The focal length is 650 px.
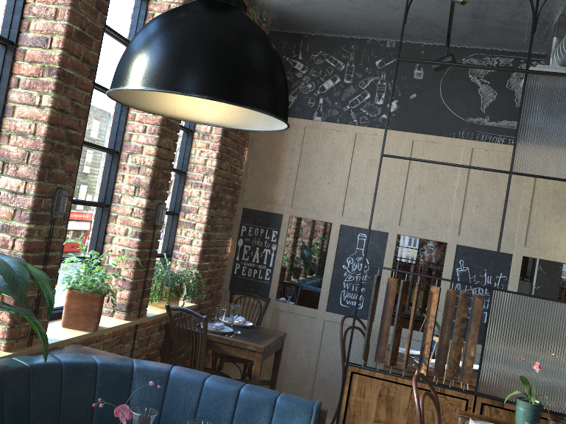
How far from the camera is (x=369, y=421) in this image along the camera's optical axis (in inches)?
154

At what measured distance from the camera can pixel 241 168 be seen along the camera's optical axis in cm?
588

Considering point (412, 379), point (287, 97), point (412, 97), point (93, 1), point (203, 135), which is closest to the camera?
point (287, 97)

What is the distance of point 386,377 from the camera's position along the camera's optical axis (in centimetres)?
389

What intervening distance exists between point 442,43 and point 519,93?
0.75 m

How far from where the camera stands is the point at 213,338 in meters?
4.56

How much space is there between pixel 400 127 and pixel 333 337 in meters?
1.90

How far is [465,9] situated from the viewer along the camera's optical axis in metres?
4.77

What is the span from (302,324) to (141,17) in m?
3.03

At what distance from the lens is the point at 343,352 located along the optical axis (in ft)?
17.3

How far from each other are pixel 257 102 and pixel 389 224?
13.6 feet

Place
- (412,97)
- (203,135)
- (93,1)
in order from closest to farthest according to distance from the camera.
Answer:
(93,1)
(203,135)
(412,97)

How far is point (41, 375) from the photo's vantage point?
2708 millimetres

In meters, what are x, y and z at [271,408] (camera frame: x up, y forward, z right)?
(-0.87, 2.91, -0.05)

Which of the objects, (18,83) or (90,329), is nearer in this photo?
(18,83)

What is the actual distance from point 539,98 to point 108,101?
8.26 feet

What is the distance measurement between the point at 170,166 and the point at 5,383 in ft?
6.59

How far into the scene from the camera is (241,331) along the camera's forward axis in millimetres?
4875

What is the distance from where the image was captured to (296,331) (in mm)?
5788

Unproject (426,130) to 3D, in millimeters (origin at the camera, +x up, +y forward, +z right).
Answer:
(700, 5660, 1221)

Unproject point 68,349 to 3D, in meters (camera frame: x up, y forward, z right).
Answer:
(-0.68, 3.16, -1.06)

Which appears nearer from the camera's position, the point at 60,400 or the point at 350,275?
the point at 60,400

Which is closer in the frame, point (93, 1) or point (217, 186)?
point (93, 1)
